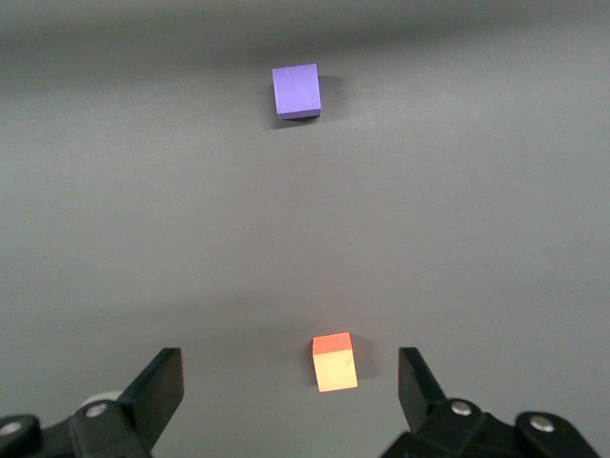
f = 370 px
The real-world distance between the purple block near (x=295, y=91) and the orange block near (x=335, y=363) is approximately 40.7 centimeters.
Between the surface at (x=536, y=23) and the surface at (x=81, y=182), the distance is 73.9 centimeters.
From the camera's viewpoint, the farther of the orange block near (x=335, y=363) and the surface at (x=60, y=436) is the orange block near (x=335, y=363).
